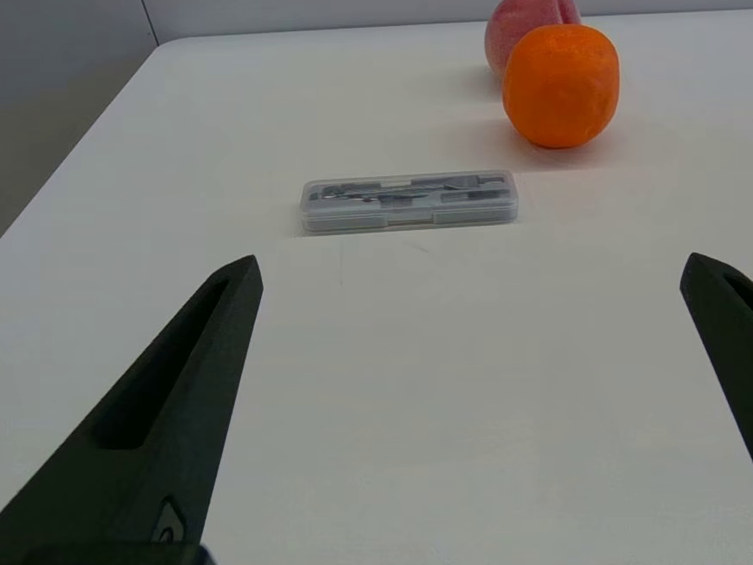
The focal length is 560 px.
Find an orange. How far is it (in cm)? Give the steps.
Position in the image: (562, 87)
Opposite edges: (560, 24), (560, 147)
Span in the image = 147 - 24 = 123 px
Physical span ≈ 7.5 cm
Depth = focal length * physical span / span in the image = 560 * 7.5 / 123 = 34.1 cm
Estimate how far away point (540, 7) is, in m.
0.405
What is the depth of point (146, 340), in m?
0.270
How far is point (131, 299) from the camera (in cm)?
29.2
